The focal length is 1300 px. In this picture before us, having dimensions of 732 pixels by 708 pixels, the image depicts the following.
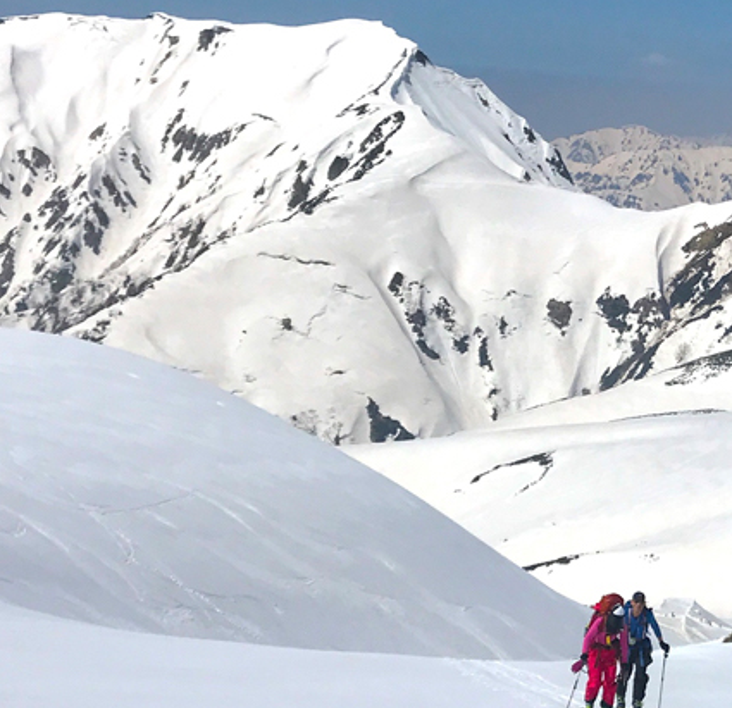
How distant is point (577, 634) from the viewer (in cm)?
2472

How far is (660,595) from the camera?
42.4 m

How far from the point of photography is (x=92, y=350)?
2686 cm

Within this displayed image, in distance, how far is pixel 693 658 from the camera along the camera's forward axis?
71.8ft

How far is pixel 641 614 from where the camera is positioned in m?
14.9

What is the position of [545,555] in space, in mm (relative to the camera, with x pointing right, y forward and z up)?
(7120, 51600, -8006)

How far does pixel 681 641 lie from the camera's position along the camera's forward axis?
3273 cm

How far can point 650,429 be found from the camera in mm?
68122

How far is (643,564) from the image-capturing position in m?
44.8

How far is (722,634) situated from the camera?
34.4m

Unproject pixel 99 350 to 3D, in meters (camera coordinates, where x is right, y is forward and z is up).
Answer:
(-5.53, 27.17, 0.07)

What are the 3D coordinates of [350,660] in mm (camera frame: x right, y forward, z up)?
(-174, 14755, -3470)
